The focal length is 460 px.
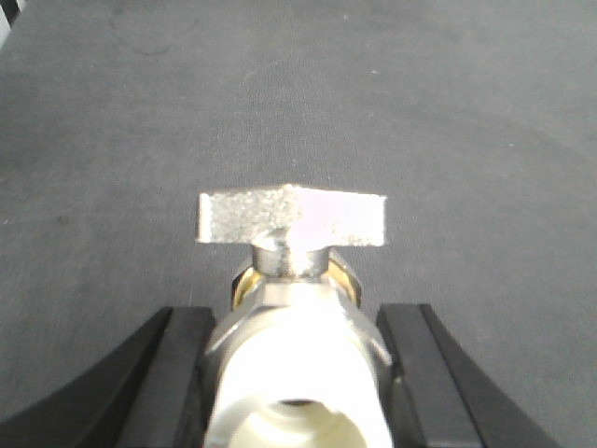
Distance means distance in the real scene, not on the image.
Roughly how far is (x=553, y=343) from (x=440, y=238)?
0.369 feet

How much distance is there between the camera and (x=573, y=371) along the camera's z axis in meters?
0.335

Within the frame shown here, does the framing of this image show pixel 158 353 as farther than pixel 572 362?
No

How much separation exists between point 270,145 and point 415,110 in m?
0.170

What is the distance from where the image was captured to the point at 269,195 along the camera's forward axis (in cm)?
10.4

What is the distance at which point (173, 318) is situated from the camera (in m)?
0.101

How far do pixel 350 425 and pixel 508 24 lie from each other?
0.681 metres

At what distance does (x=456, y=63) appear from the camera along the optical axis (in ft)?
1.872

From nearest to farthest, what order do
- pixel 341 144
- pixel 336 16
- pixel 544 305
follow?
pixel 544 305 → pixel 341 144 → pixel 336 16

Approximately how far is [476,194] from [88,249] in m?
0.345

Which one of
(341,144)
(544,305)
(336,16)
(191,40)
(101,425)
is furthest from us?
(336,16)

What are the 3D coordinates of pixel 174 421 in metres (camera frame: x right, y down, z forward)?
(-0.019, 0.036, 0.077)

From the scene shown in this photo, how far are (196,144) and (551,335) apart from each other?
0.343 m

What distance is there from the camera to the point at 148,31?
0.565 m

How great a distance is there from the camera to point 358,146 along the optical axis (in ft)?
1.532

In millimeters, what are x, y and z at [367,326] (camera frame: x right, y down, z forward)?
(17, 26, 99)

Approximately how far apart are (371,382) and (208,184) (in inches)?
13.68

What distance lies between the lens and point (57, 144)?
44.1cm

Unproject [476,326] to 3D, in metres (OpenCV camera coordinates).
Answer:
(0.142, 0.092, 0.352)

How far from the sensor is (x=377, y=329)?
0.101 metres

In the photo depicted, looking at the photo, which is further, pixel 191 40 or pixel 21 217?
pixel 191 40

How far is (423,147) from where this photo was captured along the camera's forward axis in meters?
0.473

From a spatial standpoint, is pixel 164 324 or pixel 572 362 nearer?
pixel 164 324
